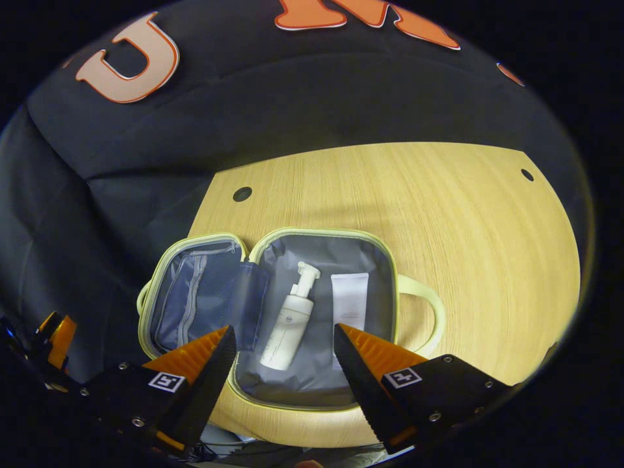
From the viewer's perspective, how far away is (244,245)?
1.104 feet

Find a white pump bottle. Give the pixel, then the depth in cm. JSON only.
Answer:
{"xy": [289, 318], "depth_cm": 26.5}

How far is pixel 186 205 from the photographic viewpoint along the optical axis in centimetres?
55.4

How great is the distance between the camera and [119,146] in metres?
0.31

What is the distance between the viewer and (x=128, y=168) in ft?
1.24

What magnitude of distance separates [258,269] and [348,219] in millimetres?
215

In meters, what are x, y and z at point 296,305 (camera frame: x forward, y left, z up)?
(0.277, 0.020, -0.114)

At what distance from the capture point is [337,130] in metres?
0.45

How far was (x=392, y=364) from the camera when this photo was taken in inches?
3.34

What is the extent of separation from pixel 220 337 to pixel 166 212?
1.941 feet

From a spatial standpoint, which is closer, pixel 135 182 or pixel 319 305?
pixel 319 305

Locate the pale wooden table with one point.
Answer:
(479, 247)

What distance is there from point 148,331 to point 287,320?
0.28 meters

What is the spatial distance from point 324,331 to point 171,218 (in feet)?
1.85

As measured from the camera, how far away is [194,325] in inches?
11.25

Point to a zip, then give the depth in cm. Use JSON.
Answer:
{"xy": [192, 292], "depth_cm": 32.8}

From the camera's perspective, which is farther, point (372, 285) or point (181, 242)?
point (181, 242)

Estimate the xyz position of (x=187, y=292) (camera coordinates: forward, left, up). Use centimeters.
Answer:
(33.1, 23.4, -12.7)

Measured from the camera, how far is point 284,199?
488 mm

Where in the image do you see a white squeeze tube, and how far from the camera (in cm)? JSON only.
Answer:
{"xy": [350, 301], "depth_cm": 29.1}

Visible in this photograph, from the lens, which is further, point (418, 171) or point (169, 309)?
point (418, 171)
